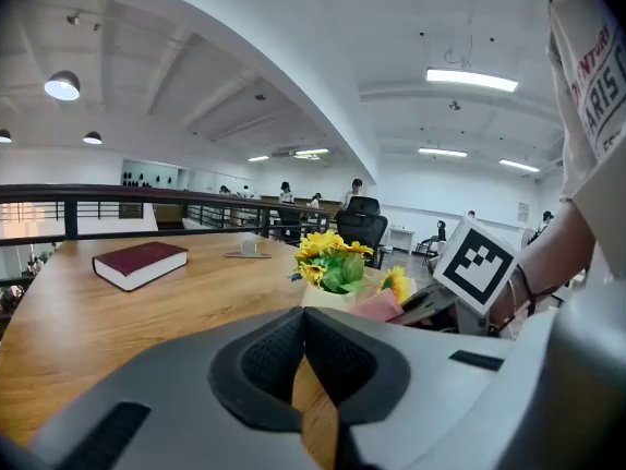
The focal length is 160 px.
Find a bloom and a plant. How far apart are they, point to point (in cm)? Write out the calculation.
Bloom: at (395, 279), depth ≈ 25.6 cm
Plant: at (332, 266), depth ≈ 28.8 cm
Gap across the image ≈ 10.9 cm
Depth gap = 28.8 - 25.6 = 3.2 cm
Straight-line distance = √(gap across the image² + depth gap²) = √(10.9² + 3.2²) = 11.4 cm
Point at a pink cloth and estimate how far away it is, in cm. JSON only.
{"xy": [383, 306], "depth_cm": 20.0}
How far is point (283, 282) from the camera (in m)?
0.436
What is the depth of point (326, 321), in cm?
8.5
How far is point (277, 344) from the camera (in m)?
0.075
